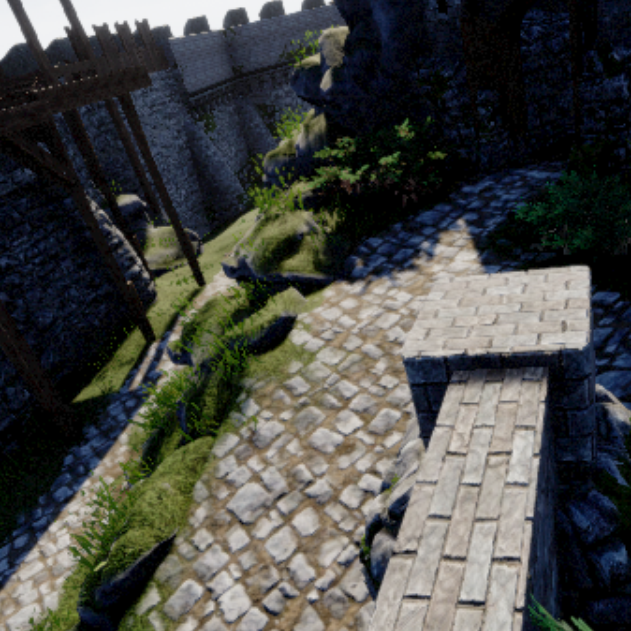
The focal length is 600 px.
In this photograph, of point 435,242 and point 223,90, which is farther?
point 223,90

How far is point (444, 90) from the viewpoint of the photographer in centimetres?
1213

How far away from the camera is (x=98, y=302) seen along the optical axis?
57.0 feet

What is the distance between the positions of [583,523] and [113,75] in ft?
55.4

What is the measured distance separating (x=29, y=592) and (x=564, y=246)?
889cm

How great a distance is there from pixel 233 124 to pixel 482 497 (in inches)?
1619

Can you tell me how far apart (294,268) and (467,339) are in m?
7.77

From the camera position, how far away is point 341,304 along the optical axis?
935 centimetres

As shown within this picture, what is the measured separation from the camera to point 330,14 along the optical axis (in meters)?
44.2

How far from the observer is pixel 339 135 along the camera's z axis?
535 inches

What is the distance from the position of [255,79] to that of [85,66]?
19250 mm

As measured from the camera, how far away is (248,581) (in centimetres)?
585

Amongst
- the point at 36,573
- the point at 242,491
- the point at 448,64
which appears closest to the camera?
the point at 242,491

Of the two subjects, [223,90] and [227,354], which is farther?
[223,90]

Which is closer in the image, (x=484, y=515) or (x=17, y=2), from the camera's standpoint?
(x=484, y=515)

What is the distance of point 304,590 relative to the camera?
5532 mm

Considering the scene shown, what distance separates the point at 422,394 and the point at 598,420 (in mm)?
1249

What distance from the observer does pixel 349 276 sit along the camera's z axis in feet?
33.9

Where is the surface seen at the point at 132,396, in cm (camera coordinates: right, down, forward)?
(-397, 188, 1401)

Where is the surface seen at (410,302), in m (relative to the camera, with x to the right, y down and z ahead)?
(1.42, -0.16, 8.69)

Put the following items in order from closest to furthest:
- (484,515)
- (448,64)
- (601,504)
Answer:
(484,515) → (601,504) → (448,64)

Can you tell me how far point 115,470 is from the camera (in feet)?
37.6

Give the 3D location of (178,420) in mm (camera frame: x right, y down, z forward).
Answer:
(-1886, 1537, 8811)
